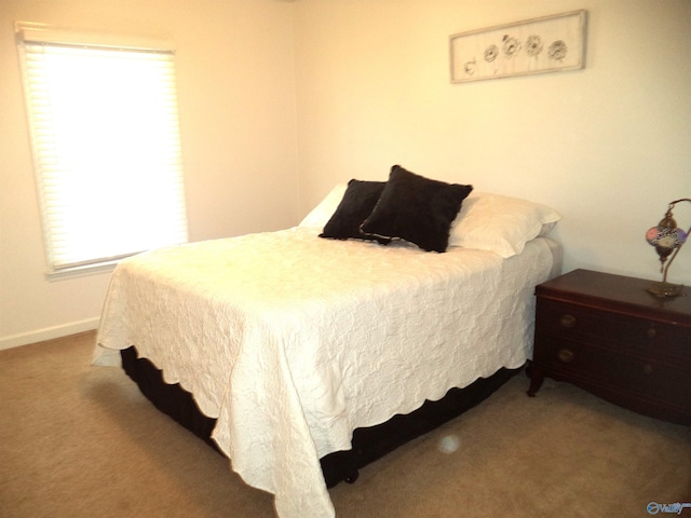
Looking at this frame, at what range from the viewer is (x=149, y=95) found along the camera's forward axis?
3.58 m

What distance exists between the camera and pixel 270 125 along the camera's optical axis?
429cm

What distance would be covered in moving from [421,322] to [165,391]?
124 cm

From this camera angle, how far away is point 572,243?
2830 mm

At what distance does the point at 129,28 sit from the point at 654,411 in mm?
3768

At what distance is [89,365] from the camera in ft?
9.86

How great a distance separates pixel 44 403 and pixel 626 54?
11.1ft

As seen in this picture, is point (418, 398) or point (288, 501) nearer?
point (288, 501)

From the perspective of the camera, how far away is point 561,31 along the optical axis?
8.71 feet

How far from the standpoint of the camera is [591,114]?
2.65 m

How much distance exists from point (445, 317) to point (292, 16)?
323 centimetres

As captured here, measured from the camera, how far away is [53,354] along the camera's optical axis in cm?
314

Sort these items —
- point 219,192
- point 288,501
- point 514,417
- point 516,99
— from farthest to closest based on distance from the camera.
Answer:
point 219,192
point 516,99
point 514,417
point 288,501

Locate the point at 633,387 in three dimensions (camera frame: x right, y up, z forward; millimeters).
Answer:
(1250, -561, 2193)

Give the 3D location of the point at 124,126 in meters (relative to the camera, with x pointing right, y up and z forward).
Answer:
(-1.53, 0.91, 3.49)

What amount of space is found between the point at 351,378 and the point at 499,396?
108cm

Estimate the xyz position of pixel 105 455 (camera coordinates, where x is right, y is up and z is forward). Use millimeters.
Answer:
(-1017, -834, 2137)

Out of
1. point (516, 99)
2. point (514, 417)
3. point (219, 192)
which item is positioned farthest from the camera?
point (219, 192)

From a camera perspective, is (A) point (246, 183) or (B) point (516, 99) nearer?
(B) point (516, 99)

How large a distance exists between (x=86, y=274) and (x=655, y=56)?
3621mm

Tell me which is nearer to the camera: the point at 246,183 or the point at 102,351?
the point at 102,351

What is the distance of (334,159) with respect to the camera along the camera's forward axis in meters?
4.18

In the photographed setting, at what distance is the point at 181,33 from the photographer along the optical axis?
3.68m
